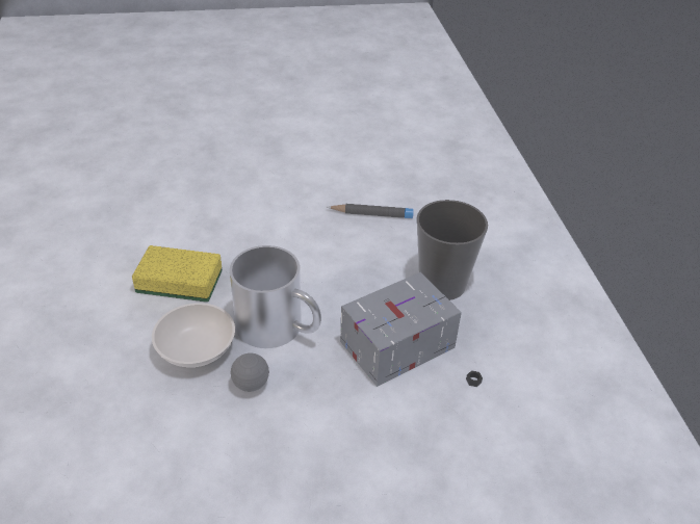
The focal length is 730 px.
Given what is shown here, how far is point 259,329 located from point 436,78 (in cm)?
74.3

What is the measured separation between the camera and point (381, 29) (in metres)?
1.545

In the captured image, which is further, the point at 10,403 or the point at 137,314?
the point at 137,314

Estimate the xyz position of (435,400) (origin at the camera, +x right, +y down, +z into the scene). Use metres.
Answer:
(0.096, 0.156, 0.819)

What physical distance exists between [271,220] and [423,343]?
33.2cm

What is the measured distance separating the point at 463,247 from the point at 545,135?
1807mm

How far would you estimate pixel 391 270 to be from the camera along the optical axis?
3.208ft

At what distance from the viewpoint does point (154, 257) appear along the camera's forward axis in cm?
94.1

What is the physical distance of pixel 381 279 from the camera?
965mm

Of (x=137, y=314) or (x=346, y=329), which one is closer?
(x=346, y=329)

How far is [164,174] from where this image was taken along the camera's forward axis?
112.9 cm

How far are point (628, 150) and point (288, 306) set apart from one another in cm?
198.3

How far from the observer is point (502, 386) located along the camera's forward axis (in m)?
0.837

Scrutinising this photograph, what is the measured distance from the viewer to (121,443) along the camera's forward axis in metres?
0.767

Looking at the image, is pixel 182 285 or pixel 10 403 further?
pixel 182 285

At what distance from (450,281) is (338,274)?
0.506ft

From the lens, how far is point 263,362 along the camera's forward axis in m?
0.808

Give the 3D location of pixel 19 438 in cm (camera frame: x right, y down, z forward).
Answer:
(-34.7, 18.5, 76.9)

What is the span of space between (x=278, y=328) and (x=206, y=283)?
122 mm

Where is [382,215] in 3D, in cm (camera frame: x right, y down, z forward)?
(4.7, -6.8, 105.9)

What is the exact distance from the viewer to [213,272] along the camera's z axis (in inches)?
36.56
